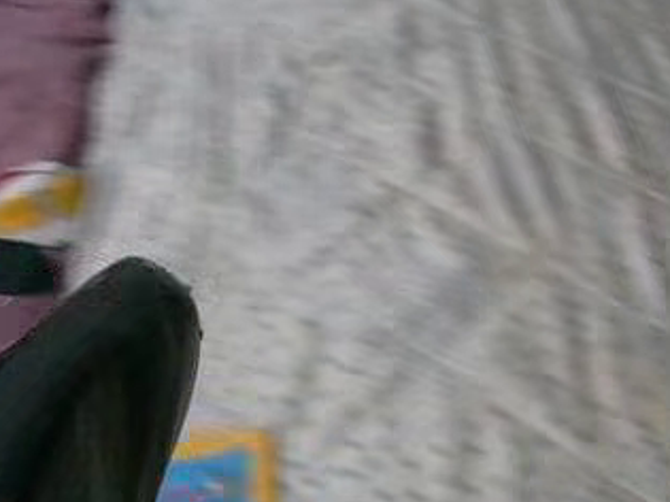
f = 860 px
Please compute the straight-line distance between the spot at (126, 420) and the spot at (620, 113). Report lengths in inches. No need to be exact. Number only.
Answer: 23
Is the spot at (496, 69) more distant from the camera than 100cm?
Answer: no
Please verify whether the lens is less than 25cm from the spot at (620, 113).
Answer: no
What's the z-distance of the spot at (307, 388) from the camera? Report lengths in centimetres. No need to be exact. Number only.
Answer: 46
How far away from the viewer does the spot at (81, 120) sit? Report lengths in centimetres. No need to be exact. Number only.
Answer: 62
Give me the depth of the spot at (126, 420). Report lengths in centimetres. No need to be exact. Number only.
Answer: 8
